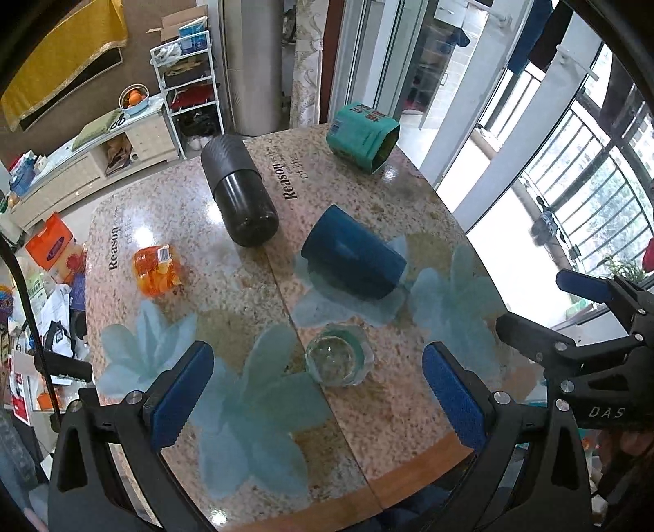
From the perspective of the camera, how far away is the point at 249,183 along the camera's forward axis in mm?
300

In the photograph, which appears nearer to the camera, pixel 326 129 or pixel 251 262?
pixel 251 262

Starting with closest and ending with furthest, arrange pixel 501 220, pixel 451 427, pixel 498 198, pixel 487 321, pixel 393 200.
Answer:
pixel 451 427 < pixel 487 321 < pixel 393 200 < pixel 498 198 < pixel 501 220

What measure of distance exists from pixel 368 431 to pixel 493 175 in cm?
69.6

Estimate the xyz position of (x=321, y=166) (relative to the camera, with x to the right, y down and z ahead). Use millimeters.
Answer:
(-1, -184, 411)

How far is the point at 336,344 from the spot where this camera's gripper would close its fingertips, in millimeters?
171

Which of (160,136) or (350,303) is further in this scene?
(160,136)

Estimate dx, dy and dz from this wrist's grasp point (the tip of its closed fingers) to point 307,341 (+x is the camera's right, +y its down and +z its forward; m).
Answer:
(-0.017, 0.048, 0.163)

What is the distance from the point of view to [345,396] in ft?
0.89

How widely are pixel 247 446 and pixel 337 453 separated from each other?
0.10 metres

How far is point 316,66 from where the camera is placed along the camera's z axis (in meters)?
1.05

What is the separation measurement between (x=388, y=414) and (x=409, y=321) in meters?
0.12

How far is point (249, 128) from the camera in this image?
1403mm

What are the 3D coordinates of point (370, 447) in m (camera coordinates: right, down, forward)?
(0.058, 0.211, 0.245)

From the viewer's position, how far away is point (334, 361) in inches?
11.25

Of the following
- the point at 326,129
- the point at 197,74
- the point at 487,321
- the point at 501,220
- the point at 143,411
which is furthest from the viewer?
the point at 501,220

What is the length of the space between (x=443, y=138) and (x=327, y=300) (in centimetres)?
72.7

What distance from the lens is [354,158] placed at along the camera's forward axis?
38.3cm

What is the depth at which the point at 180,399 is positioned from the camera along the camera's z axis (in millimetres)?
76

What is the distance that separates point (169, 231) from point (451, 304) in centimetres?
44.2

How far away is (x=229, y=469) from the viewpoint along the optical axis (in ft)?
0.71

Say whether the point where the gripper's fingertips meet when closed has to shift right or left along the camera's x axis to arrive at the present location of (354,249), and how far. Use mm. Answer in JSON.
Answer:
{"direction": "right", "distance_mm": 37}

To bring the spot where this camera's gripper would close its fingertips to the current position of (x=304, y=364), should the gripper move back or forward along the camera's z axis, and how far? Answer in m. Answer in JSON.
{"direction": "forward", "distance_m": 0.151}

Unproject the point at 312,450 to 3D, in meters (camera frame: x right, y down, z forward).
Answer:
(-0.011, 0.208, 0.239)

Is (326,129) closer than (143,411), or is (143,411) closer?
(143,411)

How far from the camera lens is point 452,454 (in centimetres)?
24.0

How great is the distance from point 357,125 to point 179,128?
4.932 ft
